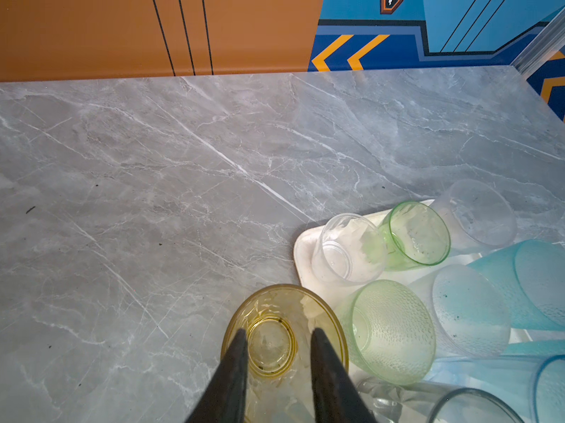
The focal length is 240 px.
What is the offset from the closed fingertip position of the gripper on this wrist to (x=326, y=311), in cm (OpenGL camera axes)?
(3.3, -1.7, -7.6)

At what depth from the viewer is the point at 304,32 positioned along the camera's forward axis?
44.8cm

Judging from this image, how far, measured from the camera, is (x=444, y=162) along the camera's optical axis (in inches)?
17.13

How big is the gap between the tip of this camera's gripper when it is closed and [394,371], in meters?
0.153

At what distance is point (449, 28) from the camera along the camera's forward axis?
1.672ft

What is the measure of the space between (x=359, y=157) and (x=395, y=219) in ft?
0.546

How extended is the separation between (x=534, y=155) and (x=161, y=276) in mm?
697

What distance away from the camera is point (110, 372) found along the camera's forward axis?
0.826 ft

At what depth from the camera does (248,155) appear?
1.264ft

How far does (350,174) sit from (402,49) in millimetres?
347

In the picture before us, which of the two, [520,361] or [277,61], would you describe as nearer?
[520,361]

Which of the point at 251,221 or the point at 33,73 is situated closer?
the point at 251,221

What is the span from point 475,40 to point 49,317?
905 mm

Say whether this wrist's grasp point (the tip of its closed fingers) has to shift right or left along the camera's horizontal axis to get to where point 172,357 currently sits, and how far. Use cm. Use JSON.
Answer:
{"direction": "left", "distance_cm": 12.0}

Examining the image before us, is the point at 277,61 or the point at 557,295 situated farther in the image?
the point at 277,61

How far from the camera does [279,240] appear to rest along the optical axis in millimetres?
334

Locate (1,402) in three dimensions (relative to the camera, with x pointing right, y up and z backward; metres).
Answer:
(-0.273, -0.174, -0.231)

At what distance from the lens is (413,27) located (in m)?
0.489

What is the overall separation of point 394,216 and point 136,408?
0.335 metres

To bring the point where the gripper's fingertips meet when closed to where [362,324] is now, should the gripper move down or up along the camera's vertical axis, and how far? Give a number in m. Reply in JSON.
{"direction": "down", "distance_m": 0.041}

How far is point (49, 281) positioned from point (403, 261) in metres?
0.408

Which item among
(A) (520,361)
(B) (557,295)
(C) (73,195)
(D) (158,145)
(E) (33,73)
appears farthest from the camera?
(E) (33,73)

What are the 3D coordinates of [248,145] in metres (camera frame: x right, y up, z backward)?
(-0.057, 0.103, -0.393)

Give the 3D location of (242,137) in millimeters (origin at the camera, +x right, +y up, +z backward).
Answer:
(-69, 117, -399)

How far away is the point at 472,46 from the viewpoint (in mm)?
560

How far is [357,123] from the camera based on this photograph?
0.447m

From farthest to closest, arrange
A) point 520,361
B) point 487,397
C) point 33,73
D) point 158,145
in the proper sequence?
point 33,73 → point 158,145 → point 520,361 → point 487,397
